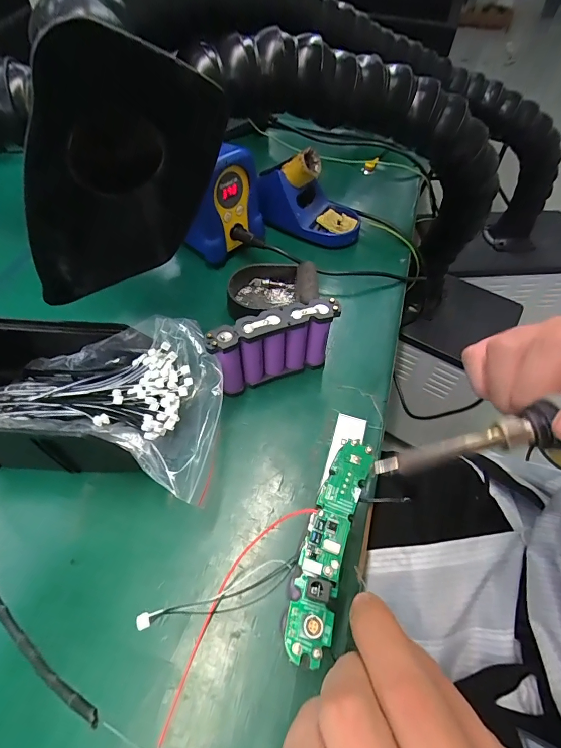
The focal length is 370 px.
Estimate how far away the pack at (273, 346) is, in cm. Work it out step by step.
Edges: (208, 350), (340, 306)
Actual size ~ 12.8 cm
Size in pixels = sqrt((340 - 208)**2 + (350 - 306)**2) = 139 px
Distance from the camera = focal length * actual size / size in pixels = 370 * 12.8 / 139 = 34.1 cm
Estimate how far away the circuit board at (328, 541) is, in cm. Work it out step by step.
Edges: (354, 440), (299, 665)
Actual size ~ 12.7 cm
Size in pixels = sqrt((354 - 299)**2 + (665 - 440)**2) = 232 px
Distance from the camera = focal length * actual size / size in pixels = 370 * 12.7 / 232 = 20.3 cm
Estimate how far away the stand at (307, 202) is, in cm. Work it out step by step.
Edges: (288, 158), (346, 247)
Actual size ~ 13.8 cm
Size in pixels = sqrt((346 - 288)**2 + (247 - 158)**2) = 106 px
Distance from the camera = focal length * actual size / size in pixels = 370 * 13.8 / 106 = 48.2 cm
